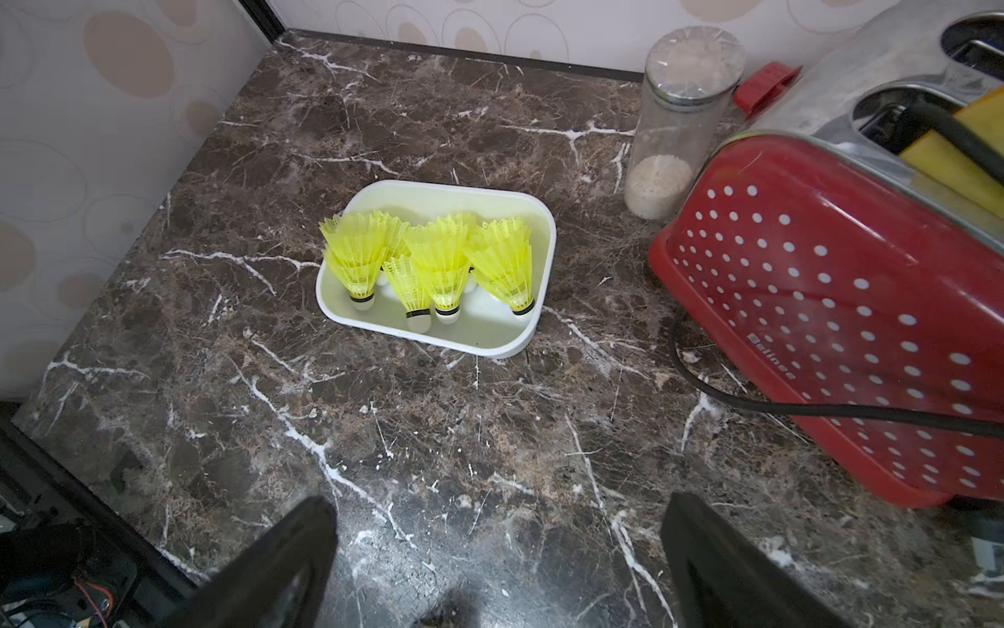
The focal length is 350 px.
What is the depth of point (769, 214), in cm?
21.0
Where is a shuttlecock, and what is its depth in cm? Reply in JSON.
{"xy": [353, 234], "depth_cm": 37.9}
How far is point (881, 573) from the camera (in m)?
0.268
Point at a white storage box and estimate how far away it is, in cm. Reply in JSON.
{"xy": [489, 332], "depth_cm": 38.8}
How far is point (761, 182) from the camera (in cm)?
20.6
